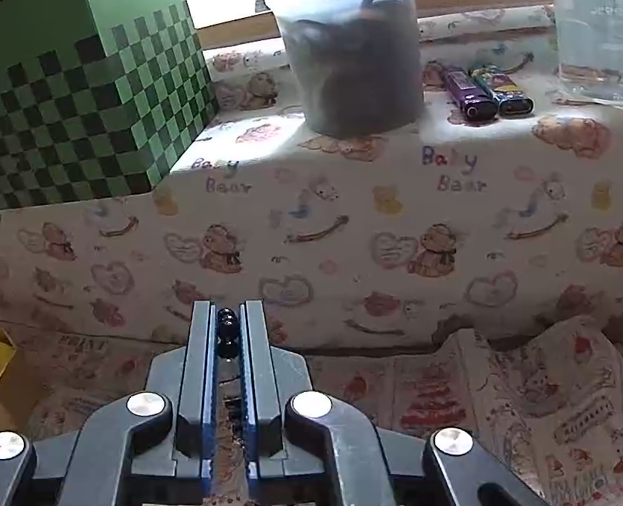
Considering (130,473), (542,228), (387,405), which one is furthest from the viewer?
(387,405)

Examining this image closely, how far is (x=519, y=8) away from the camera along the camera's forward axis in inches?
11.48

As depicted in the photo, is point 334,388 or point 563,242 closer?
point 563,242

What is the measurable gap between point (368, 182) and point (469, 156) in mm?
58

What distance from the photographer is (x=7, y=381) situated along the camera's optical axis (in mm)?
263

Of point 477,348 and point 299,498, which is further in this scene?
point 477,348

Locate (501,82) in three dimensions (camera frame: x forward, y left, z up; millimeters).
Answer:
(260, -125, 102)

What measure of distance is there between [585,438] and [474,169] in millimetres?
166

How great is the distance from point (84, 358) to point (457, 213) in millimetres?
305

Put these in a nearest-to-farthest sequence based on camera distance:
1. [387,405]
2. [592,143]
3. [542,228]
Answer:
[592,143]
[542,228]
[387,405]

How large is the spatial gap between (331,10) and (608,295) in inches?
10.01

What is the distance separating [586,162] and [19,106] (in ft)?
1.072

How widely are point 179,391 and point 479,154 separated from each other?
200mm

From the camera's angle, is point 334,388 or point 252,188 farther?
point 334,388

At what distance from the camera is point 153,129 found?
243mm

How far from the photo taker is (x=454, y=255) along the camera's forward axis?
0.267 metres

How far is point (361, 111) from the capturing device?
0.810 feet

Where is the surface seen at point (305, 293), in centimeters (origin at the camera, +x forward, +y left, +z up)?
(29.7, 0.4, -2.7)

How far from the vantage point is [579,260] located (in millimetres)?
256

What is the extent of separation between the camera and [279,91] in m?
0.335

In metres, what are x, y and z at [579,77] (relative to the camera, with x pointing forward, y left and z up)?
(0.249, -0.183, 0.105)

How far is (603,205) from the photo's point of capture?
23.4cm

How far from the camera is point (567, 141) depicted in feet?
0.716
